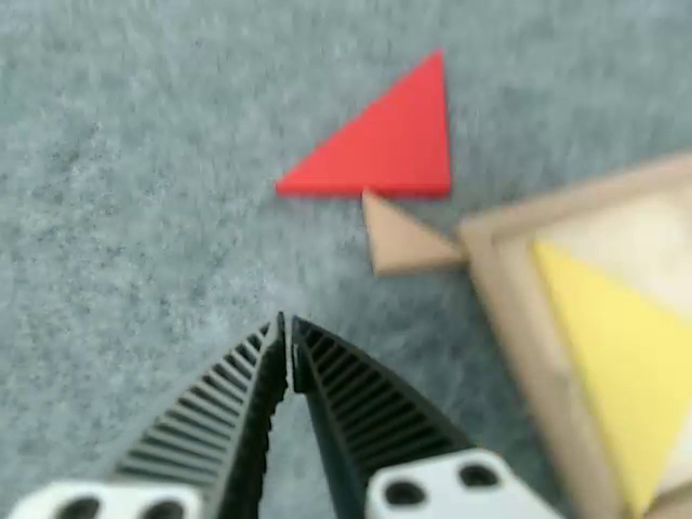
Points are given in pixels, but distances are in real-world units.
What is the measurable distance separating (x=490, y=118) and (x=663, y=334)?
0.105 metres

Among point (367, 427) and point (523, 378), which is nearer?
point (367, 427)

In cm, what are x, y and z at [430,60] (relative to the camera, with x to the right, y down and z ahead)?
(3.8, -9.0, 21.5)

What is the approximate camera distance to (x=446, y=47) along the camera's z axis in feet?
0.719

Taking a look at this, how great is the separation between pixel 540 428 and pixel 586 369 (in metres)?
0.026

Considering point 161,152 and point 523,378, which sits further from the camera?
point 161,152

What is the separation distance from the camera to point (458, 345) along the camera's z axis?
177 millimetres

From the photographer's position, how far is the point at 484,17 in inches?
8.79

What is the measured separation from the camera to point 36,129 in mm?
217

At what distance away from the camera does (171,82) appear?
22.1 centimetres

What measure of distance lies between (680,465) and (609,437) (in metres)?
0.024

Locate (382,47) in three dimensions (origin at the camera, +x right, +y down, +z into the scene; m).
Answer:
(0.017, -0.098, 0.222)

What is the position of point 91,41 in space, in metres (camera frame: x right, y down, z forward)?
(-0.120, -0.105, 0.231)

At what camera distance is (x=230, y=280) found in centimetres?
18.9

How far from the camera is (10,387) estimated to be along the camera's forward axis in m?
0.182

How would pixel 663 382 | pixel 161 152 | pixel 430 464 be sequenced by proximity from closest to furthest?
pixel 430 464 < pixel 663 382 < pixel 161 152

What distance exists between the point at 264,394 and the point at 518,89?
174 mm

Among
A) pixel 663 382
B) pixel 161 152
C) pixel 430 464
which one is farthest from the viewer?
pixel 161 152

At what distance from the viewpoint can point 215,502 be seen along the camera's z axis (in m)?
0.070

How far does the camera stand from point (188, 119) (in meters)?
0.214

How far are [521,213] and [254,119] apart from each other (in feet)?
0.388

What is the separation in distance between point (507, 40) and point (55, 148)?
0.669 ft

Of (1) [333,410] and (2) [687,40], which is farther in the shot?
(2) [687,40]
